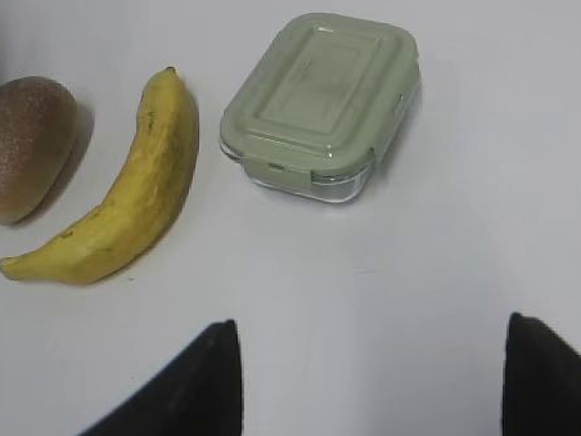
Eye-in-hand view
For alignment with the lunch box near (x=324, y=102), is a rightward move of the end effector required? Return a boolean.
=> false
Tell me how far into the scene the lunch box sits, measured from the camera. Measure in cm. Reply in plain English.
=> Around 39.8 cm.
